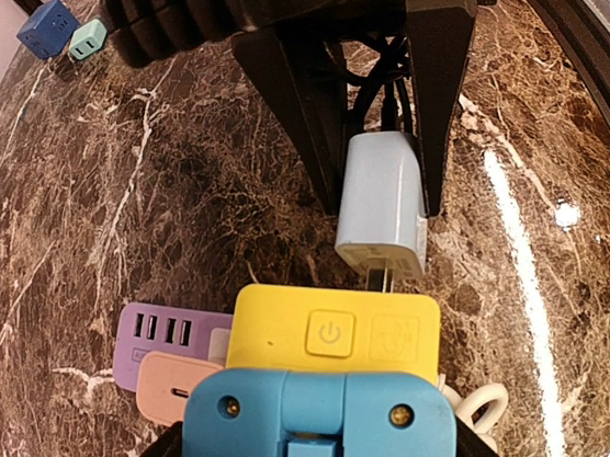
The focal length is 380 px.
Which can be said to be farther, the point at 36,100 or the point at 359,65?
the point at 36,100

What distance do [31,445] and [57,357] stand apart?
8.4 cm

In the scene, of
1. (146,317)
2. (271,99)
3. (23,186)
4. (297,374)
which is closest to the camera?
(297,374)

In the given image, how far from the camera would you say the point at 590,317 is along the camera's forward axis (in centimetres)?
15.2

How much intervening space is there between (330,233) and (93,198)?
19.7 centimetres

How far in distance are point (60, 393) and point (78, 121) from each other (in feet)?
0.835

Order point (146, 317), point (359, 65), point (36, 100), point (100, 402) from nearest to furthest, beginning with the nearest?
1. point (146, 317)
2. point (100, 402)
3. point (359, 65)
4. point (36, 100)

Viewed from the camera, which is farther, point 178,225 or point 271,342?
point 178,225

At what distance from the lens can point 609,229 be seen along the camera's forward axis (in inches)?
6.44

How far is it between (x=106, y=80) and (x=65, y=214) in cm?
15.1

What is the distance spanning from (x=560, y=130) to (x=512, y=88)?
0.043m

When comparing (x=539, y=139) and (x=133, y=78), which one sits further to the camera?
(x=133, y=78)

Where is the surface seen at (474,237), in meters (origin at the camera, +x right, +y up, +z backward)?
(0.089, -0.004, -0.185)

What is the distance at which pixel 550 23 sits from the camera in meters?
0.222

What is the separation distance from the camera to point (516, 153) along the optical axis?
0.195 meters

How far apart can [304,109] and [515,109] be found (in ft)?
0.518

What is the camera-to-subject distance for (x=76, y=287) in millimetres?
244

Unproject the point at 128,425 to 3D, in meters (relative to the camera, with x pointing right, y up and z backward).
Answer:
(-0.111, -0.123, -0.195)

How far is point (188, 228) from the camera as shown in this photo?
0.766ft

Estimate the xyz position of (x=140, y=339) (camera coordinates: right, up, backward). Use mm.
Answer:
(-87, -58, -180)

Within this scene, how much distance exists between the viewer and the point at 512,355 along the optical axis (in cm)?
15.9

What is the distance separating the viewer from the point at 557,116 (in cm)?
19.5

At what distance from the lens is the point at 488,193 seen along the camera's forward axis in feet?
0.628
